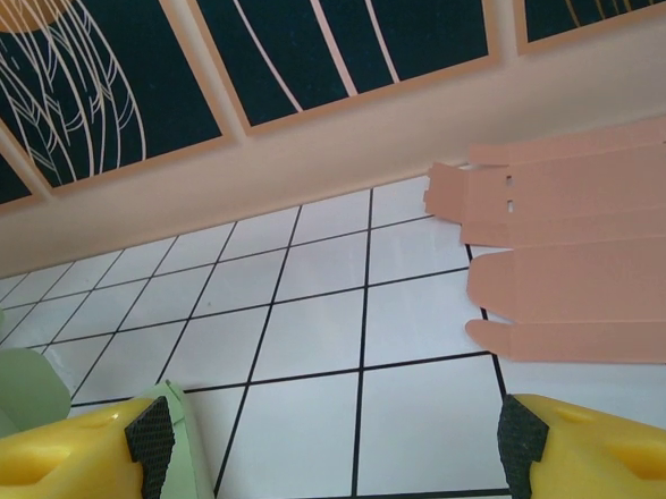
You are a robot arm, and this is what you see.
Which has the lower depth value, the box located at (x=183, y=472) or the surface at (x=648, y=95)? box located at (x=183, y=472)
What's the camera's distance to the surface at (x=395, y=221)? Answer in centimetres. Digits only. 50.8
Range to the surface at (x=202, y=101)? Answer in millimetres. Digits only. 589
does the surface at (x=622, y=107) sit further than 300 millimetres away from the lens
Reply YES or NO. YES.
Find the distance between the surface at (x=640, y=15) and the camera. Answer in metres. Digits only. 0.487
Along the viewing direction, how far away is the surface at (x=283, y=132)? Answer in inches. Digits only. 23.7
